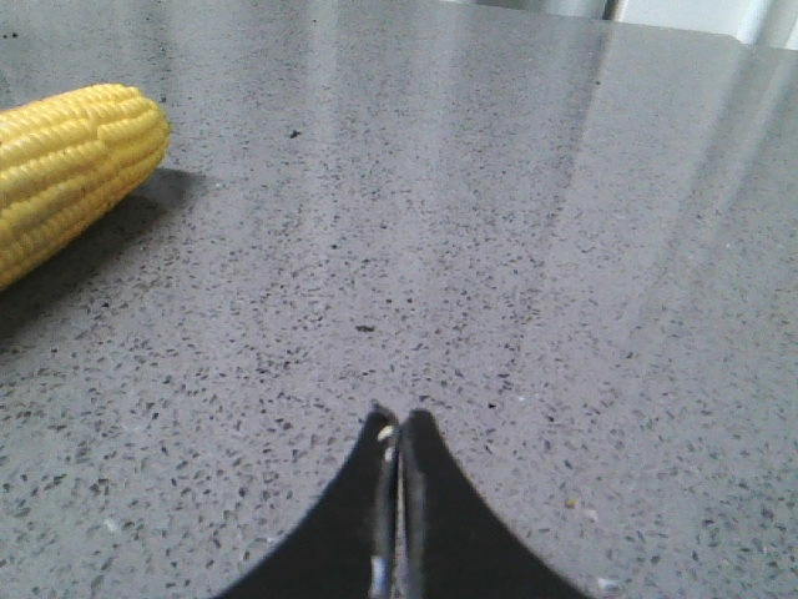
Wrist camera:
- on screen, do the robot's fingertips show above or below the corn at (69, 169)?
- below
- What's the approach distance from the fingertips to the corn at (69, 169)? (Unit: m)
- 0.103m
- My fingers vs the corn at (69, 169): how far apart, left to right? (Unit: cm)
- left: 10.8cm
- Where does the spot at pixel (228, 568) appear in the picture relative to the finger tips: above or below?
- below
